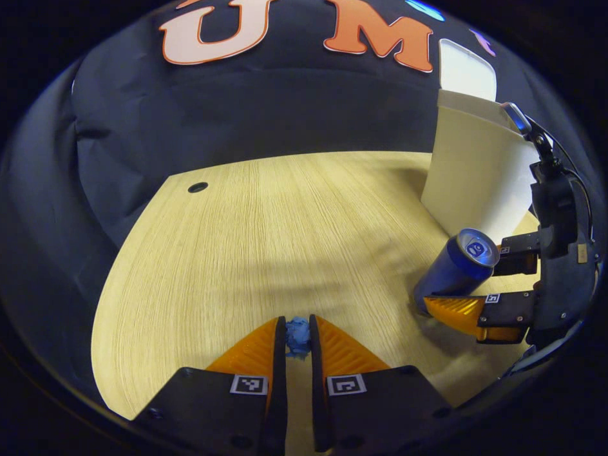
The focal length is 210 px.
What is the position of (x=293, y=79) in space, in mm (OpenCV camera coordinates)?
(-23, -459, 423)

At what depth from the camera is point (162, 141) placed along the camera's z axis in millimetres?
459

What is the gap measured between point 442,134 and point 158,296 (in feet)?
1.620

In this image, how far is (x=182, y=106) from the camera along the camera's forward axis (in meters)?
0.399

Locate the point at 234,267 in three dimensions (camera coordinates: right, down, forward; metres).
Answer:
(-0.094, 0.061, 0.266)

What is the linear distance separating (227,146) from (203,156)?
0.085m

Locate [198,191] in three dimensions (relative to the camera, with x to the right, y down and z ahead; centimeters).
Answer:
(-25.7, -10.3, 44.9)

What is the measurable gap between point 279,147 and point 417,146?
53.0 cm

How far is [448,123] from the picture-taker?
20.4cm

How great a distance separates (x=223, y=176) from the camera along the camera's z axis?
502 millimetres

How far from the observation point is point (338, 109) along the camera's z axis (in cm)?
52.8

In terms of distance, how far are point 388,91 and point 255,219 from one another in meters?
0.616

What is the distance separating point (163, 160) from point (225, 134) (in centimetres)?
22.3

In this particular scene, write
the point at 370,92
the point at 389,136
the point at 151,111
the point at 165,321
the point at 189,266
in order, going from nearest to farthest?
the point at 165,321, the point at 189,266, the point at 151,111, the point at 370,92, the point at 389,136

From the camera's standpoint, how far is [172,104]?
378mm

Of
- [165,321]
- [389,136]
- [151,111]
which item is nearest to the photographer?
[165,321]

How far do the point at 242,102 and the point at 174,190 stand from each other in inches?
13.11

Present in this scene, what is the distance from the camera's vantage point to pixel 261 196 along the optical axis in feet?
1.307

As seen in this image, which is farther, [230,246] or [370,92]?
[370,92]

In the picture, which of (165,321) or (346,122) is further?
(346,122)

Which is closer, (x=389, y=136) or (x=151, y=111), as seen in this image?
(x=151, y=111)

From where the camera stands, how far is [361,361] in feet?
0.231

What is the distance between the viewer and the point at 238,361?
0.070 meters
